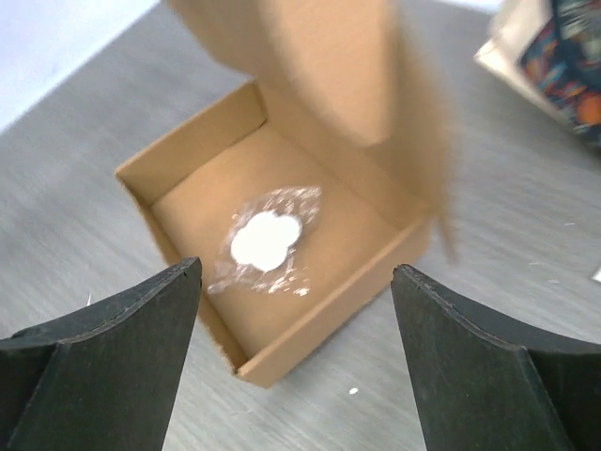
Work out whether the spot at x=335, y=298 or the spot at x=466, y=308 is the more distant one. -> spot at x=335, y=298
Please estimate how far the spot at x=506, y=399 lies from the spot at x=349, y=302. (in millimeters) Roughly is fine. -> 228
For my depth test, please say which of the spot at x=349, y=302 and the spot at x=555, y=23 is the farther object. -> spot at x=555, y=23
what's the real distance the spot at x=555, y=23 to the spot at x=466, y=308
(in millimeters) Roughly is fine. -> 402
